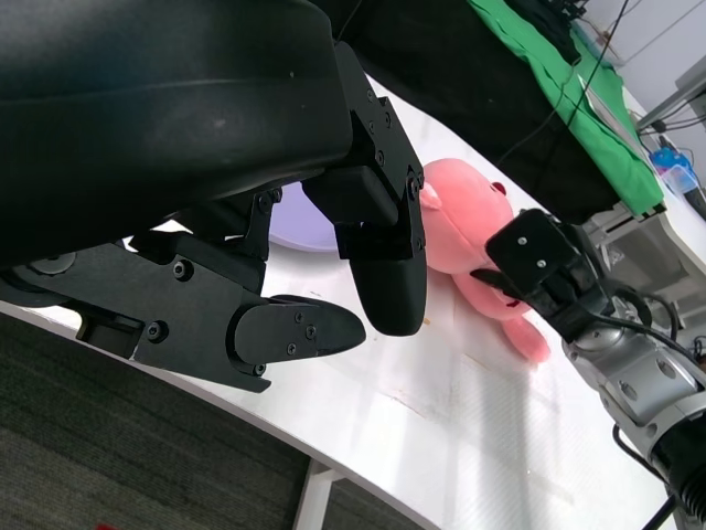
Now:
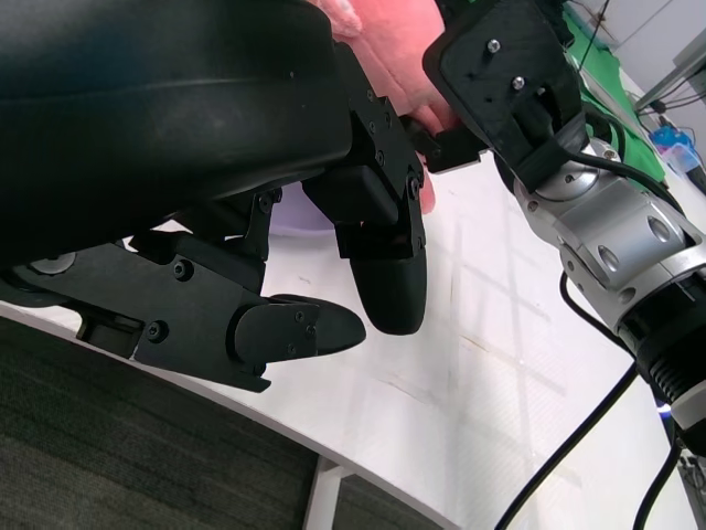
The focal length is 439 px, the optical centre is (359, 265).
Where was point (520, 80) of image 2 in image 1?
moved
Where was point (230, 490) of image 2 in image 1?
[221, 490]
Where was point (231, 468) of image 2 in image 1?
[223, 468]
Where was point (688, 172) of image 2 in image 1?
[686, 194]
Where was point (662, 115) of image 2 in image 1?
[662, 135]
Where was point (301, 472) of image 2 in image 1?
[293, 473]
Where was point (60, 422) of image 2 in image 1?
[56, 415]
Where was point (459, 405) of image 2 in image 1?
[459, 421]
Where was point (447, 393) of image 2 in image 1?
[448, 409]
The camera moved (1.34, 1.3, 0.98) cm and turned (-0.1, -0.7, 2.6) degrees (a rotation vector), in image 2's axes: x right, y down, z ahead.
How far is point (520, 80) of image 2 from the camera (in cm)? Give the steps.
Same point in image 1: it moved, so can't triangulate
Depth by eye ≈ 19.7 cm
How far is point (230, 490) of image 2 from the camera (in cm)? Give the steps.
Same point in image 1: (221, 490)
Lens distortion: small
Without the rotation = (221, 490) rotated by (0.1, 0.7, -2.6) degrees = (237, 494)
Parallax in x = 237 - 230 = 7 px, too small to triangulate
Depth by eye ≈ 88.6 cm
